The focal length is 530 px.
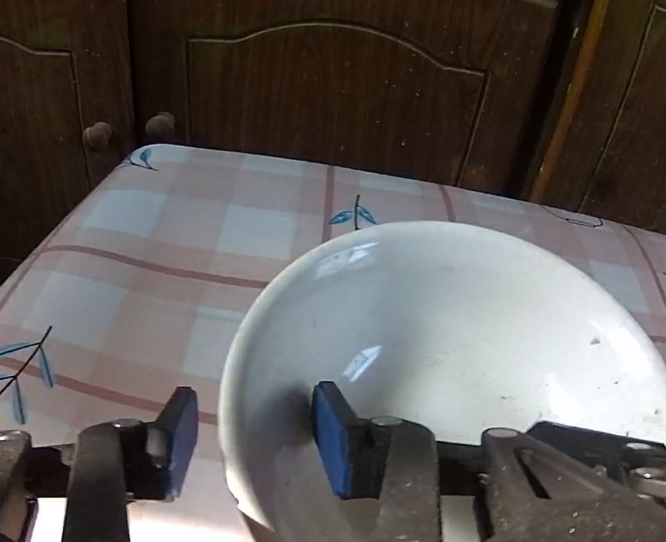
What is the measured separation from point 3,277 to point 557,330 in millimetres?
694

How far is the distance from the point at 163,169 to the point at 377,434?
0.737 ft

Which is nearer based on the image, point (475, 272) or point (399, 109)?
point (475, 272)

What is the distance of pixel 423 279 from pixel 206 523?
11.3 cm

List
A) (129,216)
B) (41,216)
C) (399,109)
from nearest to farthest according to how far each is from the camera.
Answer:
(129,216)
(399,109)
(41,216)

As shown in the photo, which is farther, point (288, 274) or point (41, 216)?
point (41, 216)

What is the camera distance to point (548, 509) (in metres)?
0.071

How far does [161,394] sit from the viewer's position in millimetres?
184

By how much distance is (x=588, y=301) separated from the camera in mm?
177

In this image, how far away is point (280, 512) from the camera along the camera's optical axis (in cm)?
12.5

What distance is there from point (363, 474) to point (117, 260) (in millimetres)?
168

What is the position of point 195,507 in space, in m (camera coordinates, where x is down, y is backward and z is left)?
(0.079, -0.158, 0.043)

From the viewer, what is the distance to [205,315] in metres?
0.215

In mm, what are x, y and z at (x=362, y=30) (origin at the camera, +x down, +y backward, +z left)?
(-203, -416, -30)

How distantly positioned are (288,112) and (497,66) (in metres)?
0.198

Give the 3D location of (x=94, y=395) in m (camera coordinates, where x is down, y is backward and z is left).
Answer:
(0.046, -0.176, 0.087)

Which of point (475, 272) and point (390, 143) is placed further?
point (390, 143)

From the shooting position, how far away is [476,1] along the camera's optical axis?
39.3 cm

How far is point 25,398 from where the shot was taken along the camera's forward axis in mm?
166

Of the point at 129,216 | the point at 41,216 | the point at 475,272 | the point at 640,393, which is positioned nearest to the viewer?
the point at 640,393

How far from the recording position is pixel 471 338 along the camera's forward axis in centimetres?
19.3

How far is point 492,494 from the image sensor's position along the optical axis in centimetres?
8.2

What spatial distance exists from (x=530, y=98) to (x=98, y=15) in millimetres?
398
